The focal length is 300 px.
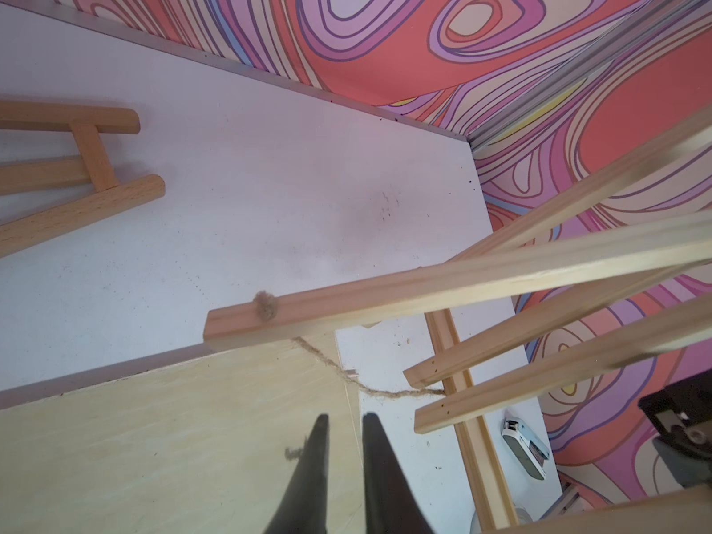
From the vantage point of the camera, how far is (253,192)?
38.2 cm

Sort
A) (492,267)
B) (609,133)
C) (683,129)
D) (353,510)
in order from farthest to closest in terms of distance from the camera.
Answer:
(609,133)
(353,510)
(683,129)
(492,267)

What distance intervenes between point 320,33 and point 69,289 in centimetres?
42.9

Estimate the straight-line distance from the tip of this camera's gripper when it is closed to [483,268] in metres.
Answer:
0.08

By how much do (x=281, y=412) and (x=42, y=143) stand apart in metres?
0.34

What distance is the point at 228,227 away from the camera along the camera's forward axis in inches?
13.88

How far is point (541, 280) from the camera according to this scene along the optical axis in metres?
0.12

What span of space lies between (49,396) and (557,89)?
874 mm

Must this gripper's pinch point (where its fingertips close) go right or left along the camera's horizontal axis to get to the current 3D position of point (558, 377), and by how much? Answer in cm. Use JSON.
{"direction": "right", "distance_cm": 11.8}

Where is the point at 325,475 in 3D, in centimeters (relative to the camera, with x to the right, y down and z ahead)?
(-0.7, 4.6, 7.1)

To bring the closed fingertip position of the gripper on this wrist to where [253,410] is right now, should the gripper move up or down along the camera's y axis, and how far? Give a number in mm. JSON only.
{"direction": "down", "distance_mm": 88}

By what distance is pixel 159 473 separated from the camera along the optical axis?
253mm

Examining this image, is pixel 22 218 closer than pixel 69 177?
Yes

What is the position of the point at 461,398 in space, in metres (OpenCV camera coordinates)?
(0.072, 0.084, 0.208)

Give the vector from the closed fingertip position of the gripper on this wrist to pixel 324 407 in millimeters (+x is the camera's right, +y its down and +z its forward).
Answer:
(-34, 104, 253)

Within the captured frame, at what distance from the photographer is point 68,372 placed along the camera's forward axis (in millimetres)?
247

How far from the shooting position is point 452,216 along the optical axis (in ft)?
1.99

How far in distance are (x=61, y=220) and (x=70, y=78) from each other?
0.16m

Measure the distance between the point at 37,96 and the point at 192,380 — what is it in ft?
0.98

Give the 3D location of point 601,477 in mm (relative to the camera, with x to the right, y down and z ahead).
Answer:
(459, 368, 578)

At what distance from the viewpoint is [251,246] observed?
0.36 metres

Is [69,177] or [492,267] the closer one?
[492,267]

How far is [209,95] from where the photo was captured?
379 millimetres

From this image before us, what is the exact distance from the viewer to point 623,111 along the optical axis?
1.771ft

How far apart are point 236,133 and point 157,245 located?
6.83 inches

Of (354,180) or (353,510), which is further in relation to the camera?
(354,180)

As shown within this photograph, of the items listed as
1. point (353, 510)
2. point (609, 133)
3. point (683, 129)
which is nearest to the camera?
point (683, 129)
